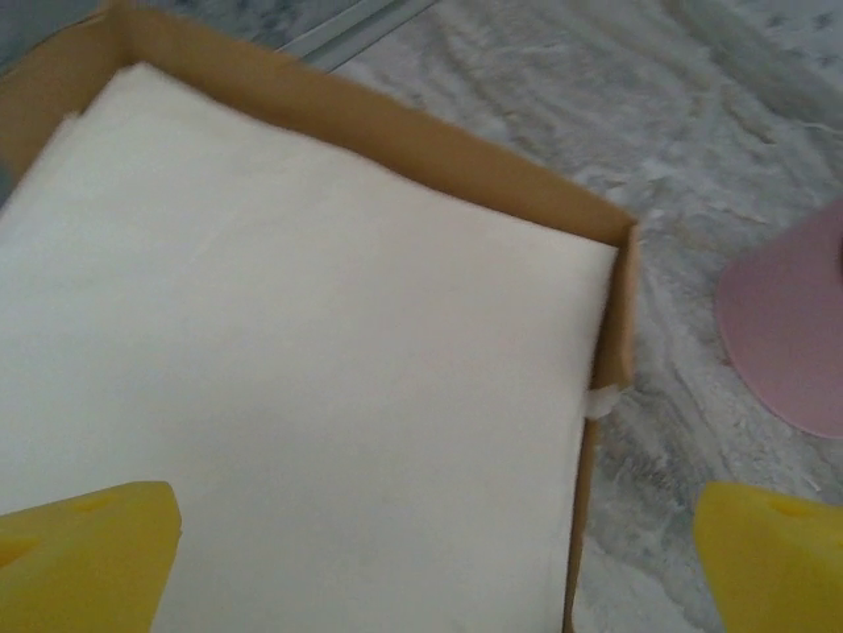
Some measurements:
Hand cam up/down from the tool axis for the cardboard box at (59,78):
up
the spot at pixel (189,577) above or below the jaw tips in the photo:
below
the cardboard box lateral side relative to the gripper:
left
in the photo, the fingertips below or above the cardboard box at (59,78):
below
